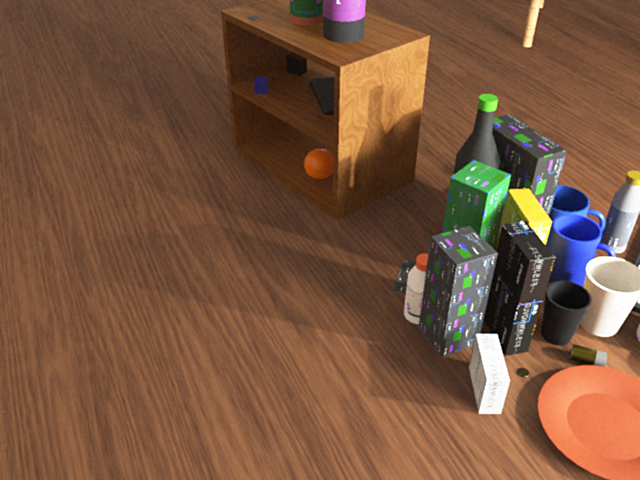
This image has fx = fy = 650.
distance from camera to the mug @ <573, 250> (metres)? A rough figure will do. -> Approximately 1.11 m
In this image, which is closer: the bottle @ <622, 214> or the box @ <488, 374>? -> The box
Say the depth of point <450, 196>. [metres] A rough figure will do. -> Approximately 1.08 m
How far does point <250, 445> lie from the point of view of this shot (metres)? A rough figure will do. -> Approximately 0.91 m
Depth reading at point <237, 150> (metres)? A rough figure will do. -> Approximately 1.52 m
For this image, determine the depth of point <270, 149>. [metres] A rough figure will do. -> Approximately 1.51 m
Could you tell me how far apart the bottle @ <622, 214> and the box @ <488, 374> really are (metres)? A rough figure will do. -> Approximately 0.48 m
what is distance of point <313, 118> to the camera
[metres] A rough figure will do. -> Approximately 1.30 m
